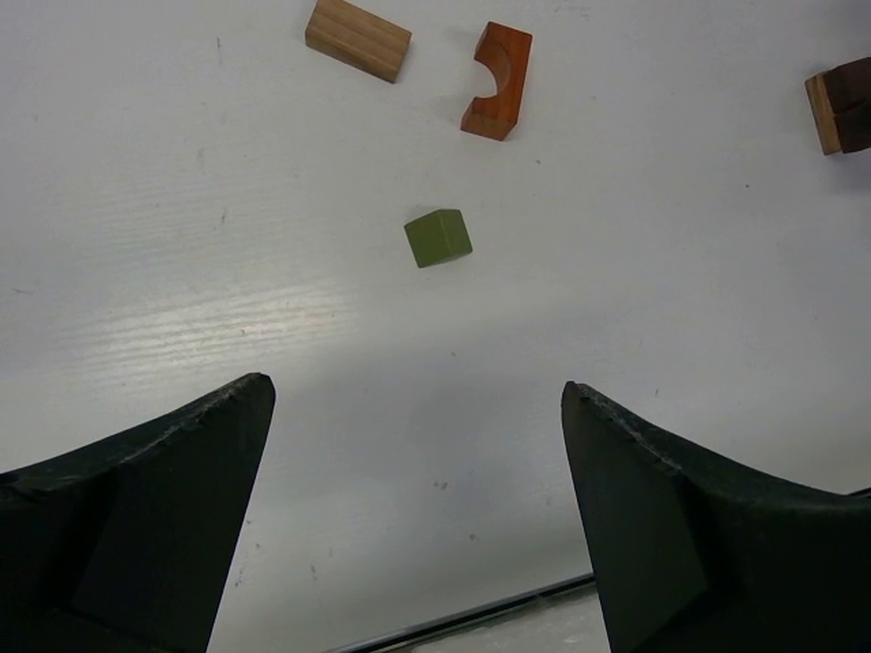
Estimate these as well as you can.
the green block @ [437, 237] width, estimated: 3.7 centimetres
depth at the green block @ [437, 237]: 32.9 centimetres
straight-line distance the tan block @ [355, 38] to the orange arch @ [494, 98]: 9.2 centimetres
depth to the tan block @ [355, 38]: 32.4 centimetres
